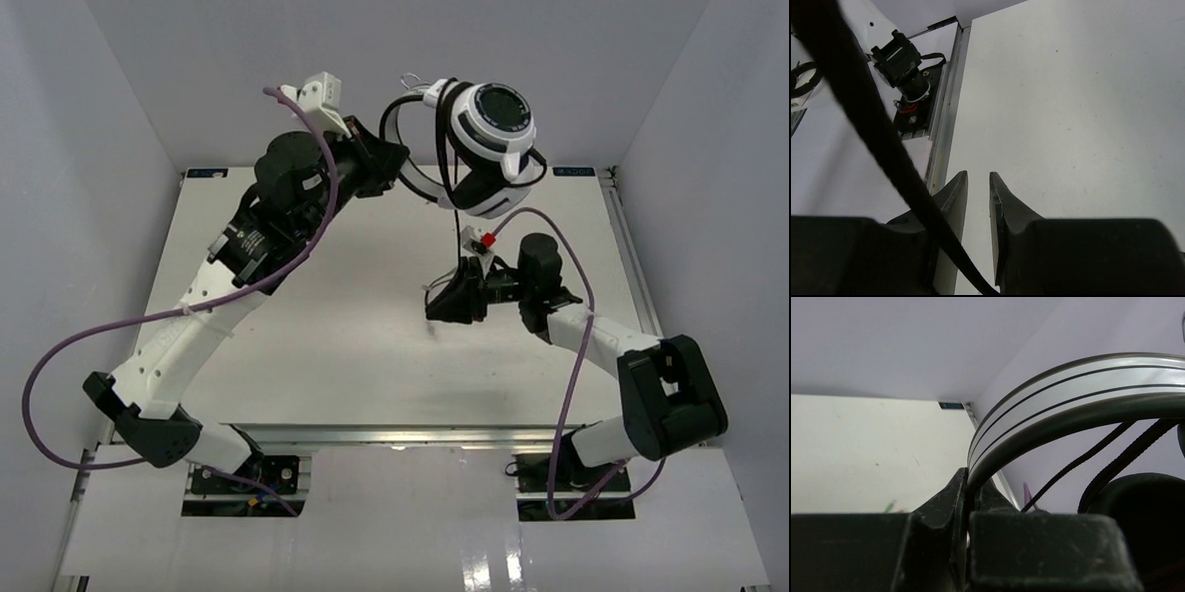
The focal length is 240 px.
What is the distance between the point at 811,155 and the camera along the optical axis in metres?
0.590

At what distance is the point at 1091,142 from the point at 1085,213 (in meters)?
0.106

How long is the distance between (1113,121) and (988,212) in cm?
22.3

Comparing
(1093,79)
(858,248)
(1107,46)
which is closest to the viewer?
(858,248)

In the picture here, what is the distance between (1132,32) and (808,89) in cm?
90.7

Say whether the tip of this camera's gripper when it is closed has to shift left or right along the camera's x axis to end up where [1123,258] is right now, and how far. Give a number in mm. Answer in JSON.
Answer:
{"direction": "right", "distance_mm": 24}

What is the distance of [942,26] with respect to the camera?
72.7 centimetres

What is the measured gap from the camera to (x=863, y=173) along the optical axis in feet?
1.580

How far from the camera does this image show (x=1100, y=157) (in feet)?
1.064

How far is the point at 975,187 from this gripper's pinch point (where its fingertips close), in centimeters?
22.4

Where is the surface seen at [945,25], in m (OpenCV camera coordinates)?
(-0.128, -0.381, 0.724)

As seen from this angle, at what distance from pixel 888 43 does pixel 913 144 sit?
7.37 inches

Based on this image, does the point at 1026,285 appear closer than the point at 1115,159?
Yes

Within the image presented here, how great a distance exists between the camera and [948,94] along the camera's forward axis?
53.8 cm

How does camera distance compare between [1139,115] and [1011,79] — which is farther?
[1011,79]

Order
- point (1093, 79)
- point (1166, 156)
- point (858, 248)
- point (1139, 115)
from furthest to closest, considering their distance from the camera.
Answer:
1. point (1093, 79)
2. point (1139, 115)
3. point (1166, 156)
4. point (858, 248)

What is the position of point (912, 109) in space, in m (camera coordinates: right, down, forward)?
(-0.164, -0.091, 0.522)

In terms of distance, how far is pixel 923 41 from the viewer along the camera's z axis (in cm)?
71.1

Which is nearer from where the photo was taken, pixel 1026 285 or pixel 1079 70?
pixel 1026 285

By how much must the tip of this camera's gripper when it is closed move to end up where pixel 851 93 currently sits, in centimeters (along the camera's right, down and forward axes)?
(-1.6, -2.6, -11.0)

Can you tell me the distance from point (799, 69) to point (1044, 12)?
33.07 inches

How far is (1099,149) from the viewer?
332mm

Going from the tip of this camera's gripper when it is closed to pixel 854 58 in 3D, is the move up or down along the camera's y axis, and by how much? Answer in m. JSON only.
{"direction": "up", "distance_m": 0.032}

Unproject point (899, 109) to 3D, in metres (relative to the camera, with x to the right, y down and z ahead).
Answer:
(-0.192, -0.090, 0.522)

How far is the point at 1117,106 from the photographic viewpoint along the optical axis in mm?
360

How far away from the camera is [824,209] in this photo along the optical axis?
1.517 feet
